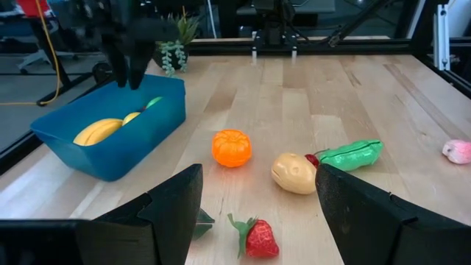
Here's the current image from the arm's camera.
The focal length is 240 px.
Suppose a caption reads 'the banana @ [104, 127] appears on the right side of the green pea pod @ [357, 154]'. Is the caption in error?

yes

Which direction in the picture, right or left, would the banana travel if it were pushed directly away from the gripper?

left

